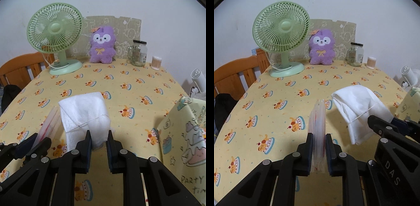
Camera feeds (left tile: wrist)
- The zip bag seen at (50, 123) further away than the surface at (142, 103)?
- No.
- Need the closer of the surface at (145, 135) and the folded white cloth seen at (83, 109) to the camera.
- The folded white cloth seen at (83, 109).
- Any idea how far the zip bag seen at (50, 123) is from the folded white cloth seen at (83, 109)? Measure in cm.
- 6.8 cm.
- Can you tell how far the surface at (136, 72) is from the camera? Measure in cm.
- 40.4 cm.
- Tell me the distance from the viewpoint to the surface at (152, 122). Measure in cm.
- 20.0 cm.
